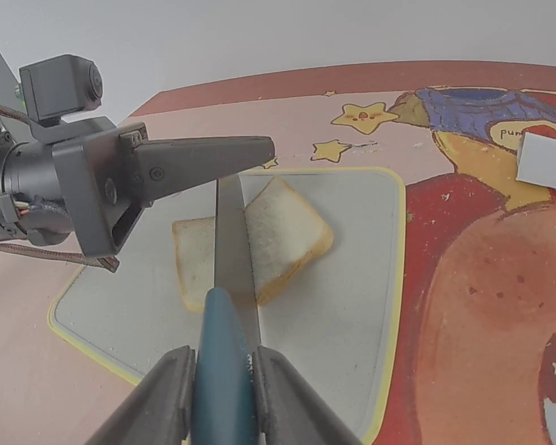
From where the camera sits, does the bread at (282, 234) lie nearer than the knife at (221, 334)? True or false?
false

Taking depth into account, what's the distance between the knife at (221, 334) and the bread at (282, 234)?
Close to 0.104 meters.

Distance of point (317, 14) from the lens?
The camera is 0.358 meters from point (317, 14).

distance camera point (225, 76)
The camera is 0.496 meters from point (225, 76).

